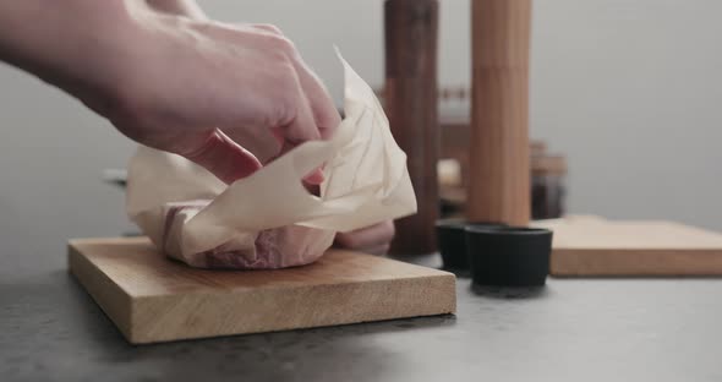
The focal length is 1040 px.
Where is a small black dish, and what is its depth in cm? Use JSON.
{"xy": [509, 255], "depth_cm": 84.7}
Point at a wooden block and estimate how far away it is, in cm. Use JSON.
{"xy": [249, 293], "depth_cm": 68.5}
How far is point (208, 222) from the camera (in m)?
0.744
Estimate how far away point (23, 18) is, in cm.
62.0
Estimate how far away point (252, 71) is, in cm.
69.6
